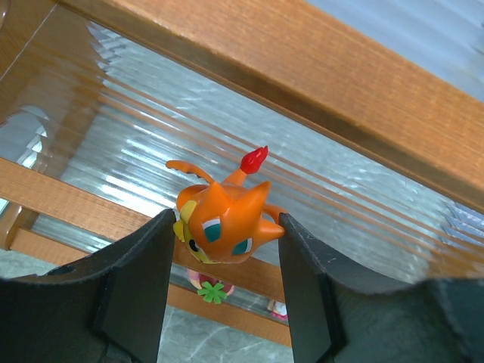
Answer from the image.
The straight-line distance between the gripper tips and the orange creature at (222,226) is 2.9 cm.
